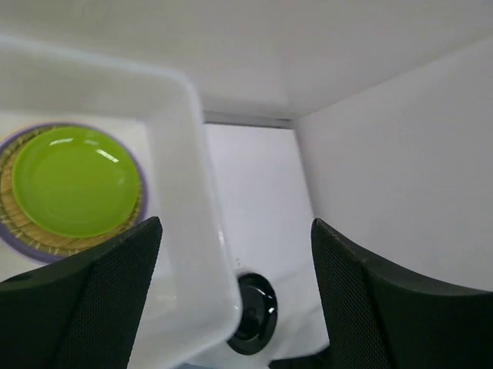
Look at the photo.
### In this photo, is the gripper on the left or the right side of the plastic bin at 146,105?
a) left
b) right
b)

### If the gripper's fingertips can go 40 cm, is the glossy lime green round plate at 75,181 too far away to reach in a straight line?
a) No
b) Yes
a)

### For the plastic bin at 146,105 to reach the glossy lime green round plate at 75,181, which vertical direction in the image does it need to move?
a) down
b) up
a)

